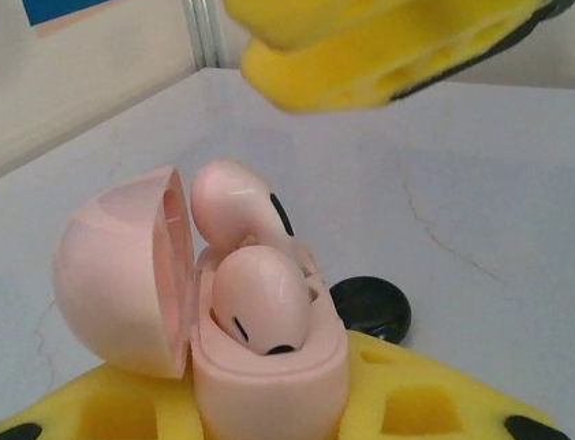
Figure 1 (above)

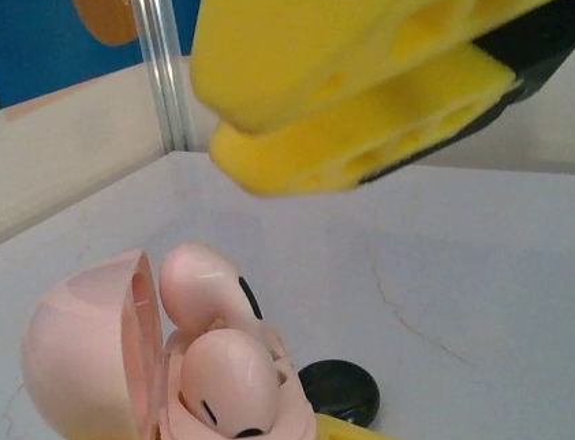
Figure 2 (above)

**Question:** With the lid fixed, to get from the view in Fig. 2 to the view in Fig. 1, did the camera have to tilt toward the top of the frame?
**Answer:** no

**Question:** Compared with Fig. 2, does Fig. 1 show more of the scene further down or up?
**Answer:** down

